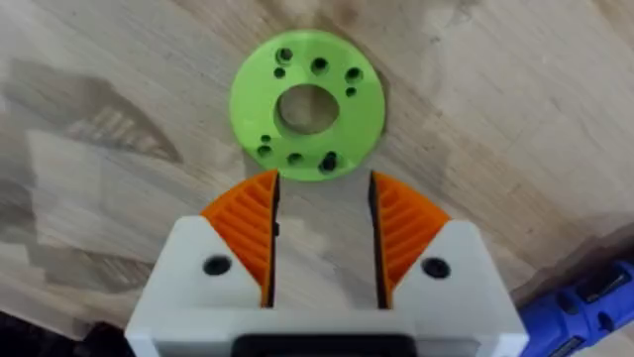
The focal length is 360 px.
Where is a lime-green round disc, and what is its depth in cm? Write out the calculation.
Location: (304, 58)
Endpoints: (254, 52), (361, 160)
Span in pixels = √((361 − 254)² + (160 − 52)²) = 152 px
Physical span ≈ 9.0 cm
Distance from the camera = focal length × physical span / span in pixels = 360 × 9.0 / 152 = 21.3 cm
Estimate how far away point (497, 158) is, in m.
0.25
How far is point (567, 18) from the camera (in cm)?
20.8
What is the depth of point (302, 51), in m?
0.19
